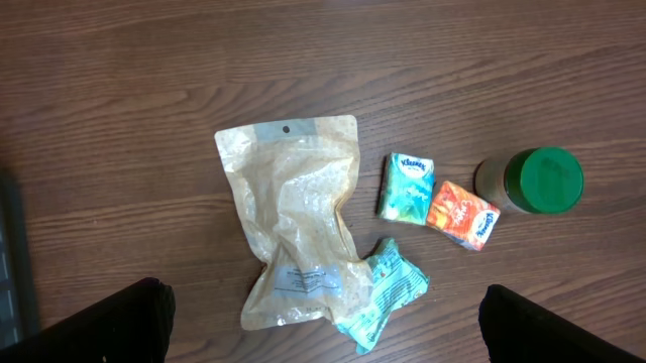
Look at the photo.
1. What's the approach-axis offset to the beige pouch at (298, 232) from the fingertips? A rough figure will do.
20cm more.
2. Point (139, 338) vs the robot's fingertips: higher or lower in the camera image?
In the camera image, point (139, 338) appears lower than the robot's fingertips.
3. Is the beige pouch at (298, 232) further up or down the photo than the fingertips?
The beige pouch at (298, 232) is further up in the photo.
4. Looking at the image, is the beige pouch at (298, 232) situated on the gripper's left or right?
Easy: left.
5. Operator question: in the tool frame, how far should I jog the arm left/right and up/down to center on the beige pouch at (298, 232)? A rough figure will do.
It's 3cm to the left and 12cm down.
